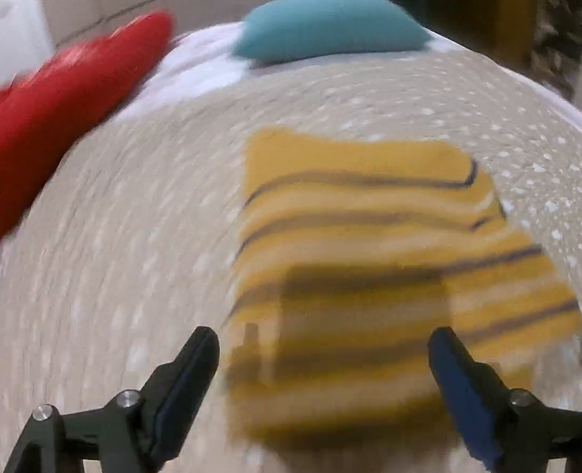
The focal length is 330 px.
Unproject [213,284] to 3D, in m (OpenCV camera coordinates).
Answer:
(-0.065, 0.039, 0.265)

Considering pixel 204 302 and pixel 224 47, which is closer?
pixel 204 302

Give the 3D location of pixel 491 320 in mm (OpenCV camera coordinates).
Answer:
(117, 49, 163)

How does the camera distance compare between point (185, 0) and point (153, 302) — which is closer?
point (153, 302)

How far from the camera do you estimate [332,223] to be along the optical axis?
206 mm

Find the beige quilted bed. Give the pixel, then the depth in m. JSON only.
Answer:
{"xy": [115, 258], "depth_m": 0.308}

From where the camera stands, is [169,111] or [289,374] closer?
[289,374]

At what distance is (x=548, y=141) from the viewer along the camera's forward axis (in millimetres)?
321

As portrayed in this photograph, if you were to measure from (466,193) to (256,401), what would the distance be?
0.200m

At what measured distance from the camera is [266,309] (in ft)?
0.590

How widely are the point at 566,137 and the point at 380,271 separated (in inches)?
15.27

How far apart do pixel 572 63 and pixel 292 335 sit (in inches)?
93.51

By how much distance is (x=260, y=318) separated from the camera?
177 mm

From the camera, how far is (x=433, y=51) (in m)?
0.575

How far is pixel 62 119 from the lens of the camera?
18.57 inches

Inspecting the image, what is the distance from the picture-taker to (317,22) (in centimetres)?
57.2

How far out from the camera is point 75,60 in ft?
1.816

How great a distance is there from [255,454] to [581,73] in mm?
1986
